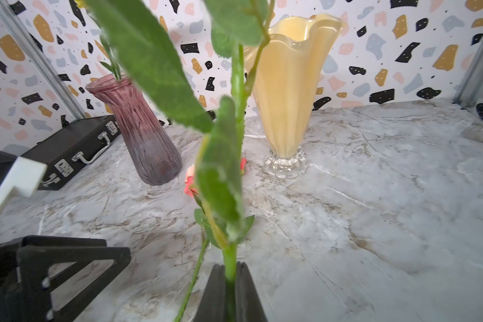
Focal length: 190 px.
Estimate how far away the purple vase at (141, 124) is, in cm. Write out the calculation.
Real size ≈ 7.0 cm
Edges: (123, 135), (155, 116)
Size in the image = √((155 − 123)² + (135 − 116)²) = 37 px
Depth = focal length × real size / size in the image = 190 × 7.0 / 37 = 35.9 cm
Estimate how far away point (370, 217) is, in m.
0.28
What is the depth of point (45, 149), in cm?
56.4
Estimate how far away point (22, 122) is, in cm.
59.8
